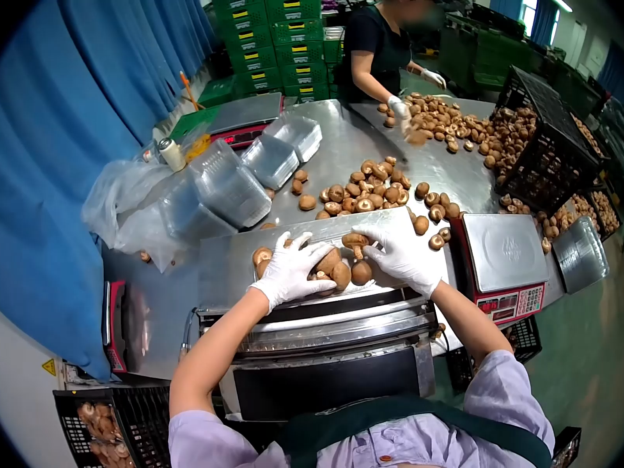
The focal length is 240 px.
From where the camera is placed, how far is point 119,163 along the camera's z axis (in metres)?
0.792

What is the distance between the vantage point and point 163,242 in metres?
0.649

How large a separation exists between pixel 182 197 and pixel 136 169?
520 millimetres

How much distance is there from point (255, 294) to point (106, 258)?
0.877 m

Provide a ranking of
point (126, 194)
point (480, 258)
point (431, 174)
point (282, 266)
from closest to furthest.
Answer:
point (282, 266) < point (480, 258) < point (431, 174) < point (126, 194)

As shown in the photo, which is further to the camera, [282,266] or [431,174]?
[431,174]

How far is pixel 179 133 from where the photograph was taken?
138.2 cm

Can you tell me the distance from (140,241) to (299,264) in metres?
0.625

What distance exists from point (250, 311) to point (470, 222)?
0.568m

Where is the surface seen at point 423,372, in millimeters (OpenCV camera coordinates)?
(237, 297, 411)

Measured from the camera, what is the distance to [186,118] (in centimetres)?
143.0

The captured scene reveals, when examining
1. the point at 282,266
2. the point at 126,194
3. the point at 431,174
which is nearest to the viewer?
the point at 282,266

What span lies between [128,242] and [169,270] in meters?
0.220

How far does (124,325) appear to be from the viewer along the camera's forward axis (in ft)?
1.965

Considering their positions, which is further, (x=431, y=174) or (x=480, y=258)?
(x=431, y=174)

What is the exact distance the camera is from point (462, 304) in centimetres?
33.1

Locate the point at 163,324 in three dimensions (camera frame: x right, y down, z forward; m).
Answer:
(-0.461, 0.277, 0.601)

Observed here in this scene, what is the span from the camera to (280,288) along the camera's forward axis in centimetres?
39.0

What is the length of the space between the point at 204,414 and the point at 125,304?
67.4 centimetres

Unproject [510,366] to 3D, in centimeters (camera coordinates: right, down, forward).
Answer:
(28.4, 18.9, 21.3)

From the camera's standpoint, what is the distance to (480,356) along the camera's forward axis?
0.303 metres

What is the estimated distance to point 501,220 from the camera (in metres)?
0.524
